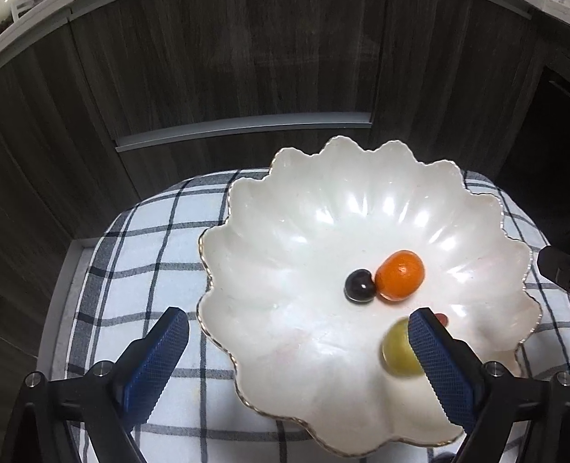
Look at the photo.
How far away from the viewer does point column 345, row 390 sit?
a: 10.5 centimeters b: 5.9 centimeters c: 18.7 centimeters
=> c: 18.7 centimeters
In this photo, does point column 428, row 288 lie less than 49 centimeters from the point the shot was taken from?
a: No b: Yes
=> b: Yes
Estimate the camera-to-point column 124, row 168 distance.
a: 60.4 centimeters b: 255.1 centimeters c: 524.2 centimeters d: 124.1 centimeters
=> a: 60.4 centimeters
